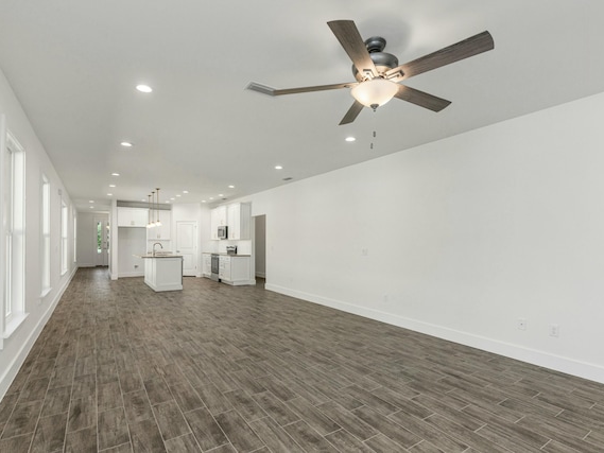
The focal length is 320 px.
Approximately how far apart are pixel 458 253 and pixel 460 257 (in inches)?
2.4

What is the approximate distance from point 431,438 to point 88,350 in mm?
3875

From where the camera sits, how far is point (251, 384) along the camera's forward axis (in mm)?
3017

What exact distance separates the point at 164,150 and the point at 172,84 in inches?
88.8

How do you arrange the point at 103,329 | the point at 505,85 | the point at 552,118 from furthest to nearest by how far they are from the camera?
1. the point at 103,329
2. the point at 552,118
3. the point at 505,85

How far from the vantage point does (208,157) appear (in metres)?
5.39

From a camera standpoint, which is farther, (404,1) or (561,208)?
(561,208)

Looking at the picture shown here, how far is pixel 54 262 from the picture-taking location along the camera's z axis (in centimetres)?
610

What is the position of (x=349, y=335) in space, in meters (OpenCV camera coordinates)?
(0.67, 1.54, 4.56)

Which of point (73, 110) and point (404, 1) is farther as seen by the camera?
point (73, 110)

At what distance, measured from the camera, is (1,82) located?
268 cm

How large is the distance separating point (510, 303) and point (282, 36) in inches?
146

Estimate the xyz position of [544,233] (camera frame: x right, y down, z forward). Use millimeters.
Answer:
(2622, 80, 3514)

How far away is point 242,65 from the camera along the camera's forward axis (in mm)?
2605

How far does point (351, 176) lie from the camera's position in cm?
608

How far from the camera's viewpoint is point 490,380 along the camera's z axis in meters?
3.14

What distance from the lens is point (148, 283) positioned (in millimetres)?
9634

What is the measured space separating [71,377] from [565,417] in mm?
4340

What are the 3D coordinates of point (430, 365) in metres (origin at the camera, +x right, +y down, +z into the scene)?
(1.38, 1.50, 3.49)

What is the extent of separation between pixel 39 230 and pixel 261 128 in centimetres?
343

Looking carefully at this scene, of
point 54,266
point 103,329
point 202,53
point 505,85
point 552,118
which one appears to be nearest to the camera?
point 202,53

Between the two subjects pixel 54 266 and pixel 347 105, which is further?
pixel 54 266

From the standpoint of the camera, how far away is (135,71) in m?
2.69
